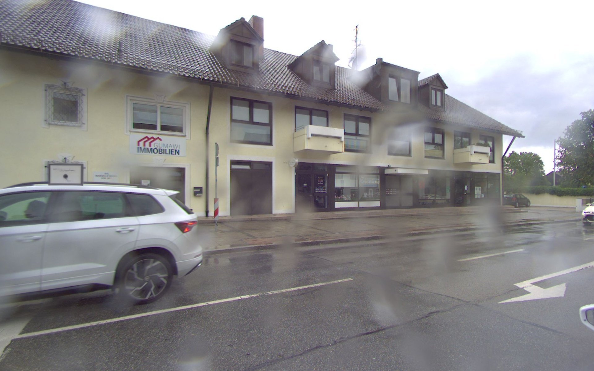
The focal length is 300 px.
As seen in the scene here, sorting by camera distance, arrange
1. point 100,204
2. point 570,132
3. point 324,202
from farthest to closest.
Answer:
point 570,132
point 324,202
point 100,204

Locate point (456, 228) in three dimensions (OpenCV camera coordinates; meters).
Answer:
(6.57, 1.63, 12.73)

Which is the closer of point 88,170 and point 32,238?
point 32,238

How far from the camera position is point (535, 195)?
34.1 metres

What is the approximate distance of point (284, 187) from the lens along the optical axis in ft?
52.3

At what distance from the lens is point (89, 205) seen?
391cm

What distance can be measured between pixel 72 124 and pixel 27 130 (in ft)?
4.41

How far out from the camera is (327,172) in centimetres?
1731

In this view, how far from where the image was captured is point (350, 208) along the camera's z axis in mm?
17724

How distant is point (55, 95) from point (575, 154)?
48.0m

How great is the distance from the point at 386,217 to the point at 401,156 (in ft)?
19.7

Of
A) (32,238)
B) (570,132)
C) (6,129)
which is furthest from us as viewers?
(570,132)

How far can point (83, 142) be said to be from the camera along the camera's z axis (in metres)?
11.7

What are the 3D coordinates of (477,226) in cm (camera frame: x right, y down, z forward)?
(803, 167, 1371)

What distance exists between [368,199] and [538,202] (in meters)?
26.9

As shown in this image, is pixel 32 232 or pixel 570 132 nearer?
pixel 32 232

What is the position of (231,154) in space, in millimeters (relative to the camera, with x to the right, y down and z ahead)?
(-3234, -1549, 14602)

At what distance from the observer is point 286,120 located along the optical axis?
1607 centimetres

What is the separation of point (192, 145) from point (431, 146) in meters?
16.6

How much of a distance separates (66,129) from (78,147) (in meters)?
0.74

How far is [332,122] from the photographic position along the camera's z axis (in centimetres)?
1749

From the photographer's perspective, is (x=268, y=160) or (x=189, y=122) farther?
(x=268, y=160)

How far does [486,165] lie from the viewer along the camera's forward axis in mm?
25032
